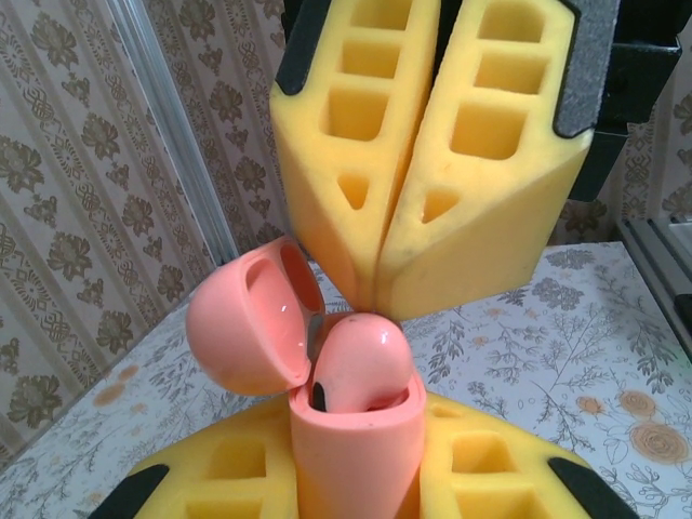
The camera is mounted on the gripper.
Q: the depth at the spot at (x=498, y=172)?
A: 62 mm
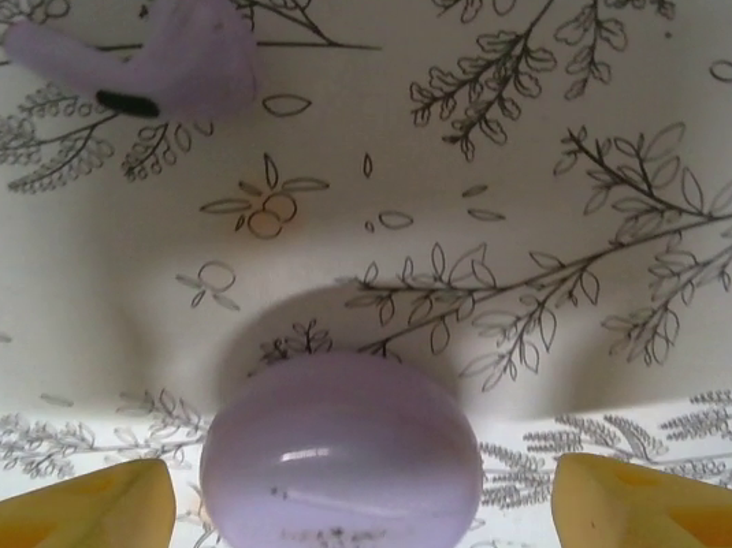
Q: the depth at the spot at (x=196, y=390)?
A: 100 mm
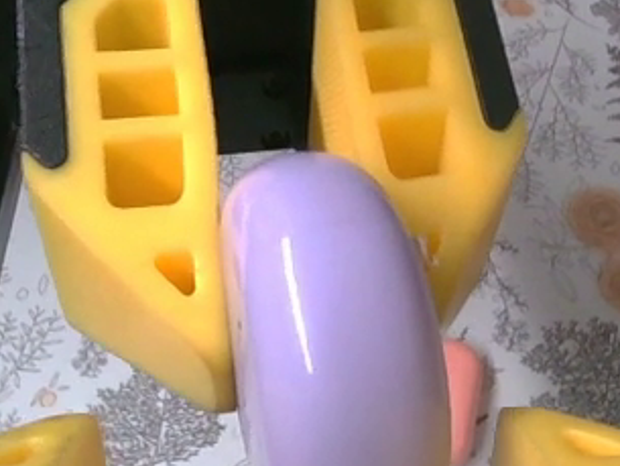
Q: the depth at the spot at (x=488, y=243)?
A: 115 mm
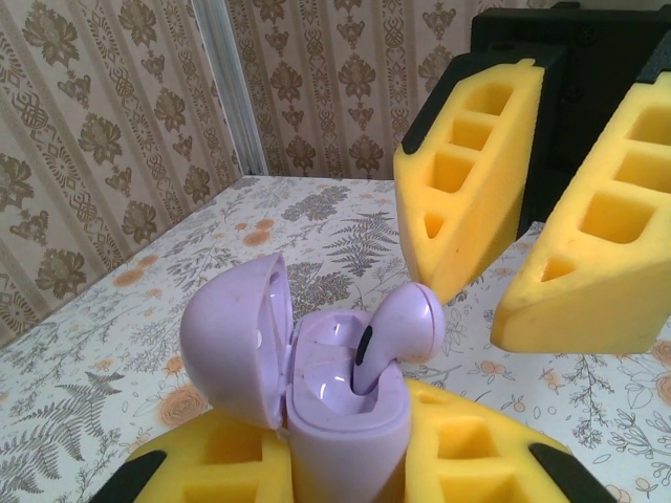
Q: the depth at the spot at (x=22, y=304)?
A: 515 mm
